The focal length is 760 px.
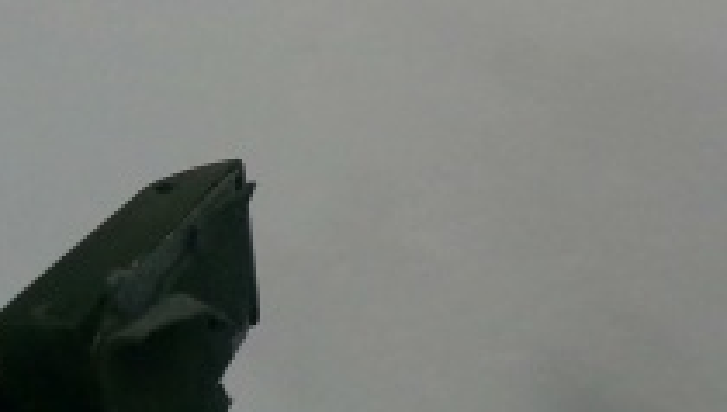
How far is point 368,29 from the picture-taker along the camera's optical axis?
209mm

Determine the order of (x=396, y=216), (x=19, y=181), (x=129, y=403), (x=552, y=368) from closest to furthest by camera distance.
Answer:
(x=129, y=403) → (x=552, y=368) → (x=396, y=216) → (x=19, y=181)

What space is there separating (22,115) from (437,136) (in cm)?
11.1

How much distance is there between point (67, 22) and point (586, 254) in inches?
6.45

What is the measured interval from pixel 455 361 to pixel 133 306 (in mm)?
95

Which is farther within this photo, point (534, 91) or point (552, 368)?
point (534, 91)

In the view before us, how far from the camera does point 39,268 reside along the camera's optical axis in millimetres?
189

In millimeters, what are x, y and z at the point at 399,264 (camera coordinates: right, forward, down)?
(9, 170, 13)

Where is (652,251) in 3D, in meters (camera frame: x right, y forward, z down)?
(0.064, 0.160, 0.010)

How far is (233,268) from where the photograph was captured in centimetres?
9.4

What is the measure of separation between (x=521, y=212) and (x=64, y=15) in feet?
0.490

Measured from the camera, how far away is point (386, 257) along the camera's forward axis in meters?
0.172

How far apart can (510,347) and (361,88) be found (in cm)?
8.0

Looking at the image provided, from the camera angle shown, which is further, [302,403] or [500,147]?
[500,147]

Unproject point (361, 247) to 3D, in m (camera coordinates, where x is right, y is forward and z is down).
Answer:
(0.000, 0.174, 0.009)

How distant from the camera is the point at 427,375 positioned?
6.16 inches

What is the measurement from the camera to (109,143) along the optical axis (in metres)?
0.205

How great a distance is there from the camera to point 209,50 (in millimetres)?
215

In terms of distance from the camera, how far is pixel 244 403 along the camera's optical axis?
161 mm

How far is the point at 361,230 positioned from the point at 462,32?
0.212ft

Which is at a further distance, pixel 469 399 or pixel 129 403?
pixel 469 399

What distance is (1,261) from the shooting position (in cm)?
19.2

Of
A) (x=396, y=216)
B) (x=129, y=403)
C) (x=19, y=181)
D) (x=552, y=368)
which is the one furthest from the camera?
(x=19, y=181)
